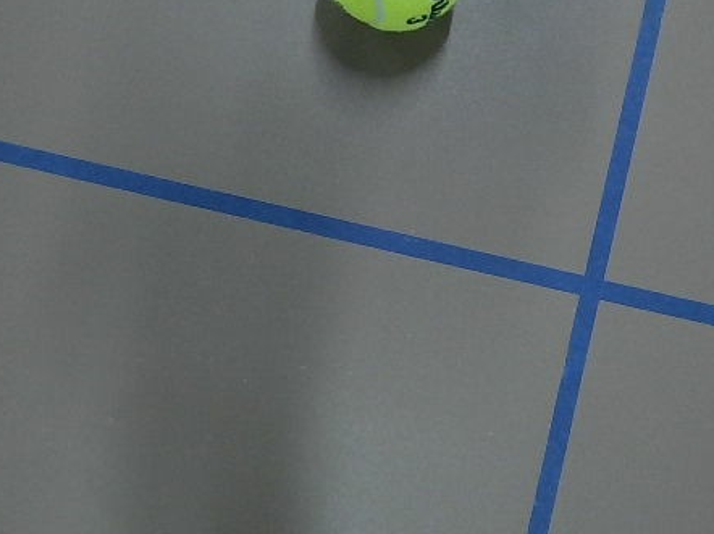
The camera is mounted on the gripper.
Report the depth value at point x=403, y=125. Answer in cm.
37.1 centimeters
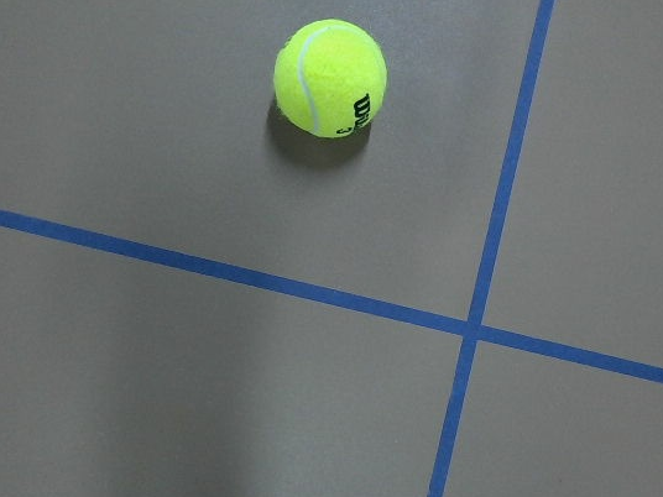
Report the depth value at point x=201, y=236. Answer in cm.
37.2 centimeters
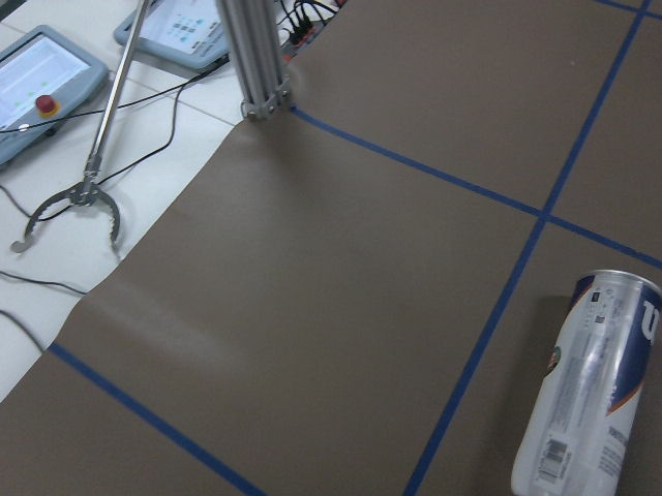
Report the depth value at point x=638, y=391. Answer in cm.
38.6 centimeters
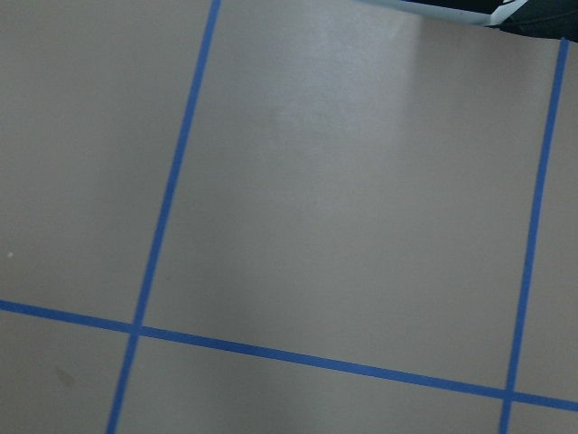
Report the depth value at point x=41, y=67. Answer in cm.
45.4 centimeters
